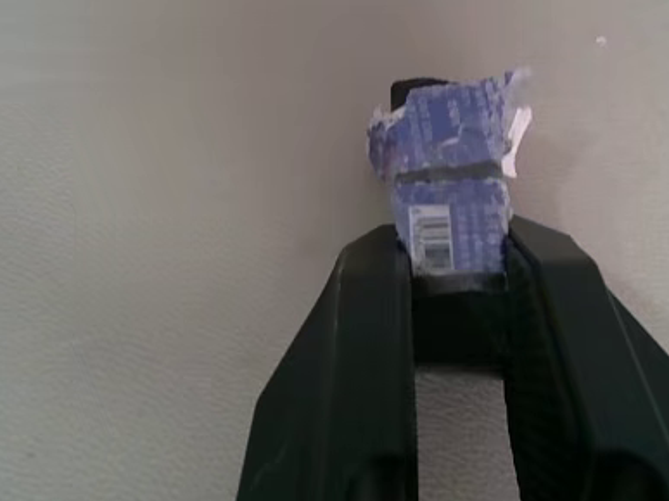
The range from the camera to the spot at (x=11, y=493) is 9.9 centimetres.
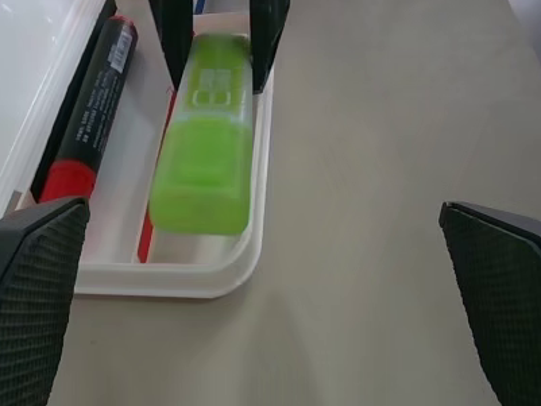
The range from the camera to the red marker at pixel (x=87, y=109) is 20.9 centimetres.
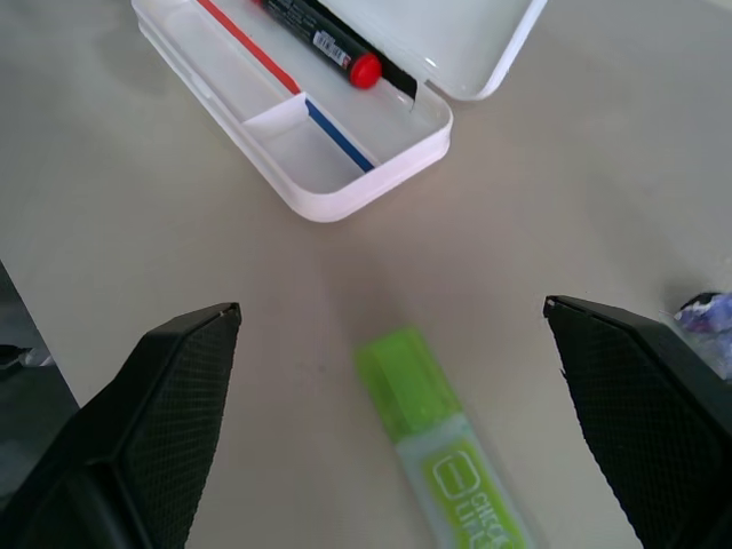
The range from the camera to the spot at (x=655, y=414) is 6.6 centimetres.
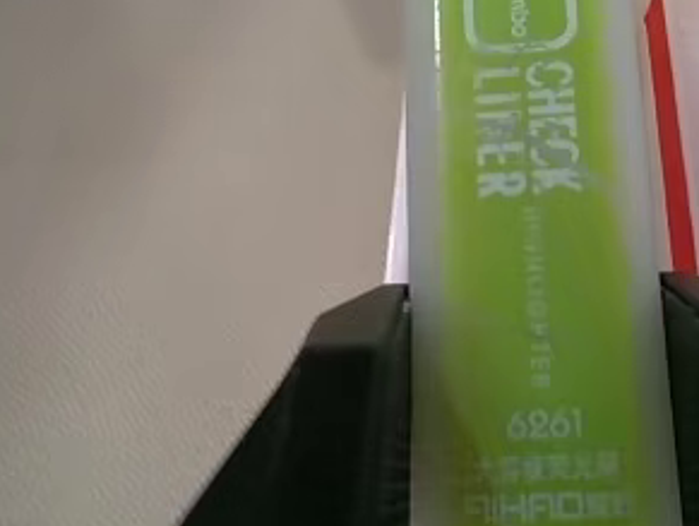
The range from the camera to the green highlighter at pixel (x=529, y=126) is 9.5 centimetres.
